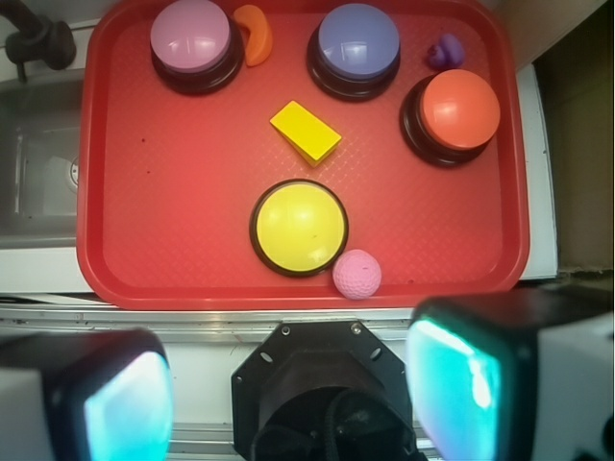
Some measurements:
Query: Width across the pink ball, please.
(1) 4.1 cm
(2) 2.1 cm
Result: 1
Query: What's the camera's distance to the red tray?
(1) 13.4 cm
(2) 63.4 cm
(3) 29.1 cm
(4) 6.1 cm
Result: 3
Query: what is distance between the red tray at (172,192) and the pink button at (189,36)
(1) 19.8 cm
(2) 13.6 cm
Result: 2
